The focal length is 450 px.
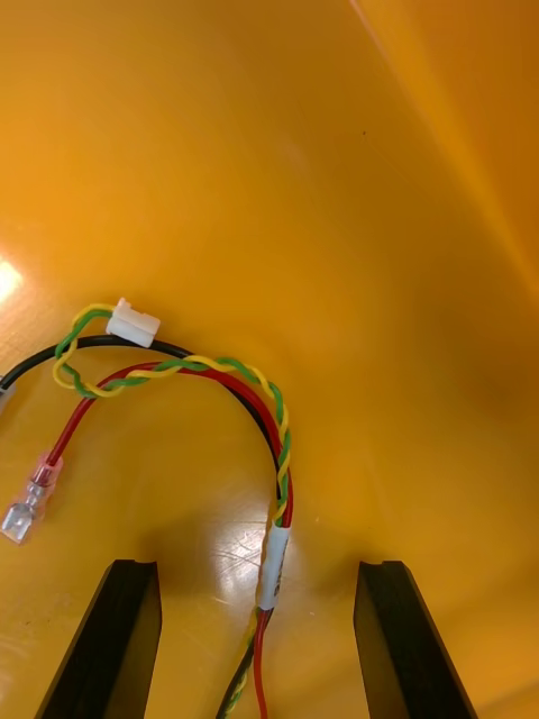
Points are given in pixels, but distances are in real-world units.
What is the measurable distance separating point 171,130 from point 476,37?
0.160ft

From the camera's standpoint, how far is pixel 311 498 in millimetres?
99

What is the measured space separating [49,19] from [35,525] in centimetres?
9.6

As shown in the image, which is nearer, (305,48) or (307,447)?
(305,48)

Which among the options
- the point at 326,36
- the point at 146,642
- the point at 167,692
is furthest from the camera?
the point at 167,692

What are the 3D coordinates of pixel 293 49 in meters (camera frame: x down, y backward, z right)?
(-0.048, -0.068, 0.005)

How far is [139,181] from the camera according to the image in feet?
0.24

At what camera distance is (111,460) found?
9.4 cm

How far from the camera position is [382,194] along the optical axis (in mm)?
76

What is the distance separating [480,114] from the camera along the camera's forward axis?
0.229 feet

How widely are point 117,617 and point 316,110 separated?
97mm

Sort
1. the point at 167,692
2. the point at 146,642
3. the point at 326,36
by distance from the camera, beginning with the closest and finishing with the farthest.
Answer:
1. the point at 326,36
2. the point at 146,642
3. the point at 167,692

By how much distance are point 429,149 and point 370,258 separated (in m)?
0.02

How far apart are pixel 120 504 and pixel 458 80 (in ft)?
0.34

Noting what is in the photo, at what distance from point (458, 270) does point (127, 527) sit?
89mm

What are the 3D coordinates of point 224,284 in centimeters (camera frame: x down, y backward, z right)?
(-1.4, -8.1, -0.7)

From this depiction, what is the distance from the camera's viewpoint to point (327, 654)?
0.12 meters

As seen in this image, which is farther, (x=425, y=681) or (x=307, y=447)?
(x=307, y=447)

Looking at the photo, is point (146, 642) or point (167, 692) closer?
point (146, 642)

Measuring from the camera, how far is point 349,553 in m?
0.10

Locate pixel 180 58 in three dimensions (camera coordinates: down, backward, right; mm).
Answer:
(-47, -68, -12)

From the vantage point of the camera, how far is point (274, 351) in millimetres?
86

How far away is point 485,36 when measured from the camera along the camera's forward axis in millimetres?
66
